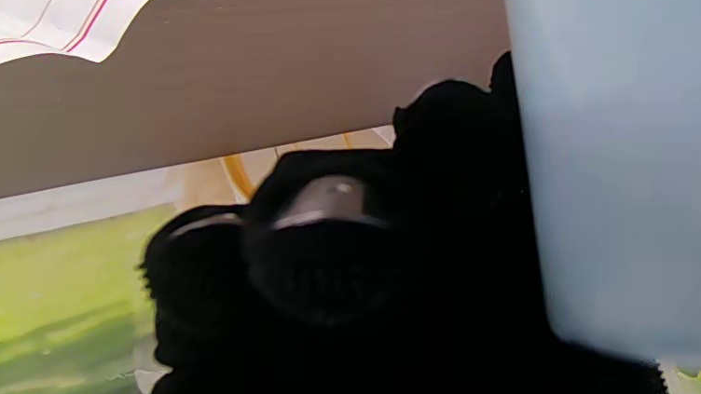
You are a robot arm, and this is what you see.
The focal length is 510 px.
Say the depth of the spot at x=50, y=340. Measure in mm.

437 mm.

How far into the scene is the spot at x=23, y=156, counting from the camera in mm?

388 mm.

The spot at x=93, y=357 is how far from the camera in mm?

437 mm.

Determine whether the spot at x=53, y=305 is positioned at a distance of less than 300 mm from the camera. (Y/N)

N.

So how far away from us is the spot at x=433, y=34 in this picture in mm?

365 mm.

Depth estimate for the spot at x=120, y=325, please. Measure in mm.

447 mm.

How far off is the spot at x=53, y=184 from whoever took this picture in mm?

460 mm.

